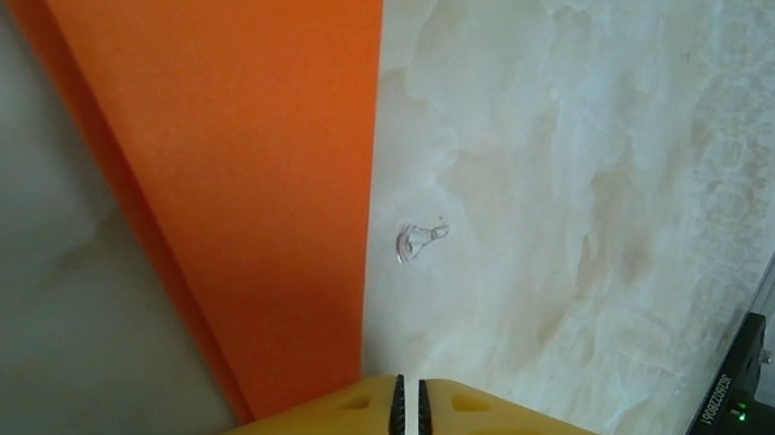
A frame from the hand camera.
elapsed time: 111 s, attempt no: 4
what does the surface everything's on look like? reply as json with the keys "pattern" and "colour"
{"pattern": "marbled", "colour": "pale cream and grey"}
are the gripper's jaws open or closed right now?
they look almost fully closed, with just a thin gap between them.
so is the spot at 247,158 left of the tool tip or what
(yes/no)
yes
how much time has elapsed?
111 s
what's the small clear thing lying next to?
the big orange object
